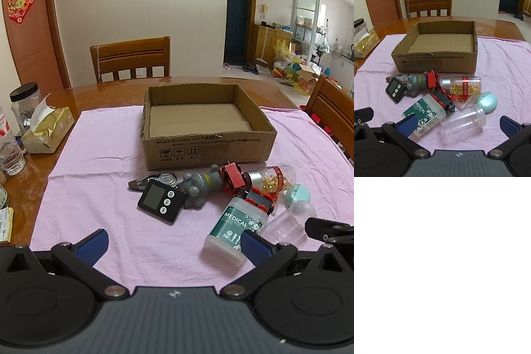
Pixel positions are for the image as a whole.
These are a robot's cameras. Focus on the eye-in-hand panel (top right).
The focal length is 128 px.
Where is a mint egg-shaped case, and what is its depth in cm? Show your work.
Pixel: (487, 102)
Endpoints: (479, 94), (494, 108)
Size in the image = √((494 − 479)² + (108 − 94)²) = 21 px
Physical size ≈ 5.2 cm
Distance from the camera = focal length × physical size / size in the image = 128 × 5.2 / 21 = 31.7 cm
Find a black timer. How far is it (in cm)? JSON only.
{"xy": [395, 91], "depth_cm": 32.2}
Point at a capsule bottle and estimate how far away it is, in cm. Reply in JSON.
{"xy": [466, 85], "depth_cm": 29.2}
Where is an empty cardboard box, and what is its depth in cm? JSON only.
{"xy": [436, 62], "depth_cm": 35.1}
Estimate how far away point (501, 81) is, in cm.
36.7
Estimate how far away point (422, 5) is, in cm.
83.2
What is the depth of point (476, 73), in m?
0.386
